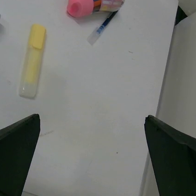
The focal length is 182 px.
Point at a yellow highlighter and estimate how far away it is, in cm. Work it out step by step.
Position in the image: (32, 62)
Endpoints: (26, 97), (40, 24)
Apparent size = √((40 - 26)² + (97 - 24)²) = 74 px
Physical size ≈ 11.6 cm
Depth = focal length × physical size / apparent size = 182 × 11.6 / 74 = 28.5 cm
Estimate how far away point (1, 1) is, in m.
0.266
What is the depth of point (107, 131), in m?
0.327
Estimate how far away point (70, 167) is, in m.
0.274
